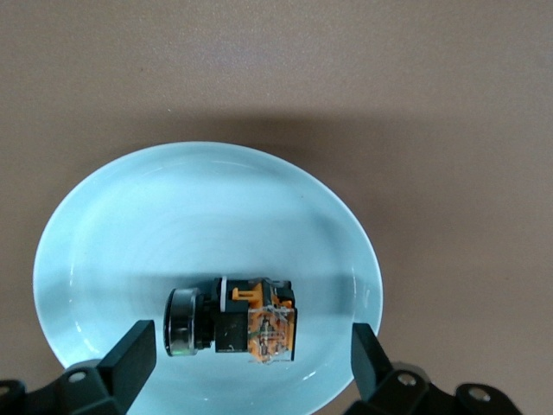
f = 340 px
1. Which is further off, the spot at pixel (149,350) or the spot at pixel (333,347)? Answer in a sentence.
Between the spot at pixel (149,350) and the spot at pixel (333,347), the object deeper in the scene is the spot at pixel (333,347).
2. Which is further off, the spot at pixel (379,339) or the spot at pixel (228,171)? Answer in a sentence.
Between the spot at pixel (379,339) and the spot at pixel (228,171), the object deeper in the scene is the spot at pixel (379,339).
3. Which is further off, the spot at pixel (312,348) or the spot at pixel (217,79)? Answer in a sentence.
Between the spot at pixel (312,348) and the spot at pixel (217,79), the object deeper in the scene is the spot at pixel (312,348).
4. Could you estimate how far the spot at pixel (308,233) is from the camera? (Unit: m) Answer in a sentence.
The depth at the spot at pixel (308,233) is 0.182 metres.
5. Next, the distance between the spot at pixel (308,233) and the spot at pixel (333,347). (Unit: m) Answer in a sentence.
distance from the spot at pixel (308,233) to the spot at pixel (333,347) is roughly 0.076 metres
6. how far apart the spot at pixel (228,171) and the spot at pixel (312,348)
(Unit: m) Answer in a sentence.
The estimated distance from the spot at pixel (312,348) to the spot at pixel (228,171) is 0.122 metres.
